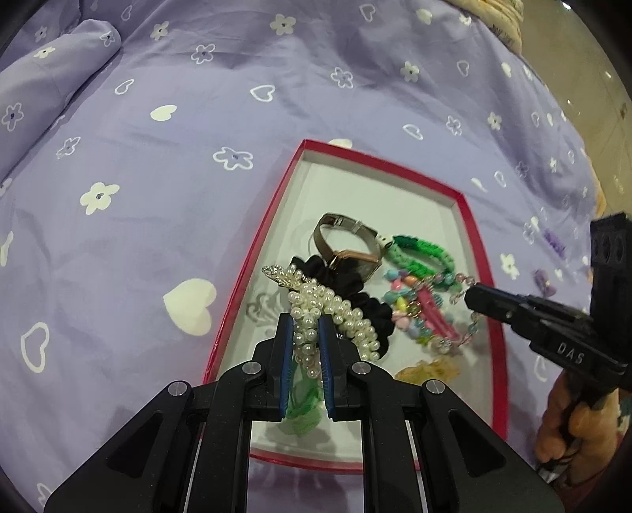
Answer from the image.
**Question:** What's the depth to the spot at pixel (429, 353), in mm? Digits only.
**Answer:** 161

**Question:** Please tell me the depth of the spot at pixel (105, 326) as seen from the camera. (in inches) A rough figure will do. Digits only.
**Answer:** 5

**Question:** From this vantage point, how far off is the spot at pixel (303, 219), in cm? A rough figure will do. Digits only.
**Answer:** 21

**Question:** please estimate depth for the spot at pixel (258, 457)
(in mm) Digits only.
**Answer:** 90

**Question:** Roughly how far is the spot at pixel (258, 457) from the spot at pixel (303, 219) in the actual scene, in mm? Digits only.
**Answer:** 181

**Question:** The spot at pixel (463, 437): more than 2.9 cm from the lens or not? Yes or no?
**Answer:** Yes

